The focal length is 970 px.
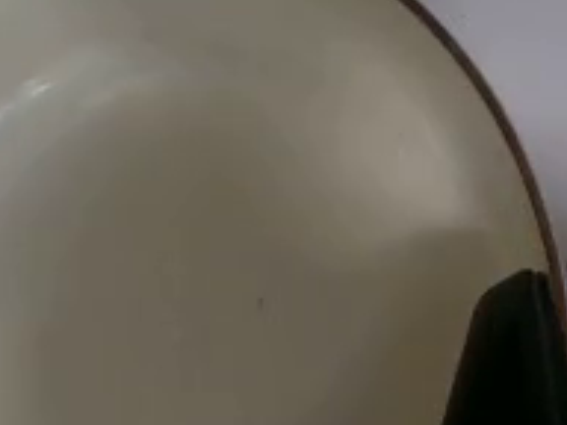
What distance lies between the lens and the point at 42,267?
190 mm

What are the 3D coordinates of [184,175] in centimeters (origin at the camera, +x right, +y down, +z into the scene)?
(-1.7, -0.6, 18.2)

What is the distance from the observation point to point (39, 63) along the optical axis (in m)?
0.188

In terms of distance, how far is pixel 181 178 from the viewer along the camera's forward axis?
0.183 meters

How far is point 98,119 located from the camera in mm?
188

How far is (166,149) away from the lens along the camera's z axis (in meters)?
0.184

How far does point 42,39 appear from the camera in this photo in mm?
185

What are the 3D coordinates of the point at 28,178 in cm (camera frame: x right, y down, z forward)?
(-4.5, -0.5, 19.3)

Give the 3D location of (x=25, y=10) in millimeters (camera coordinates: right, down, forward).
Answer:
(-42, -33, 181)

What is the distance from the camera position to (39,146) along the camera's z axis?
0.192 metres

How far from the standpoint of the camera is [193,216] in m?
0.181

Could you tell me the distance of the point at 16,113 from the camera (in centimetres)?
19.2
